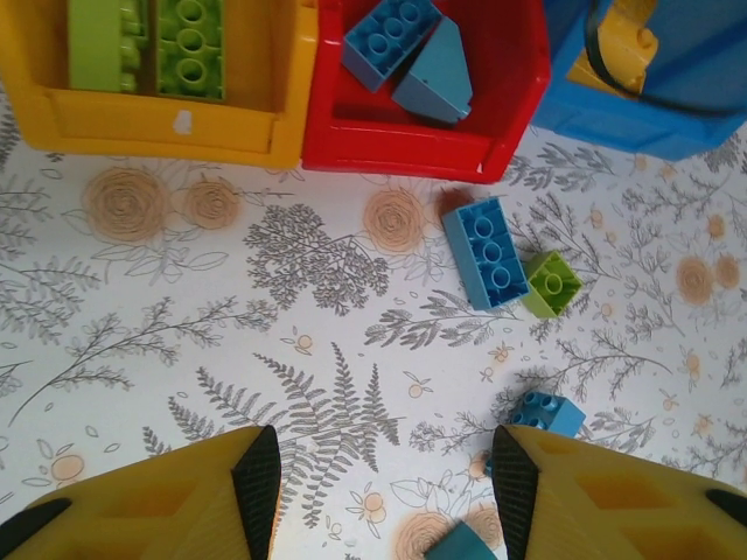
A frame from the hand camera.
### Which way, right or left, should you tell someone standing behind the camera and facing the same way to turn so the blue bin located at (630, 123) is straight ahead?
right

### Compared with panning right, does panning the camera left carry more or less chance of the blue bin located at (630, 123) blocking the middle of the view?
less

### For the green brick located at (551, 284) to stay on its side of the gripper but get farther away, must it move right or left in the camera's view?
right

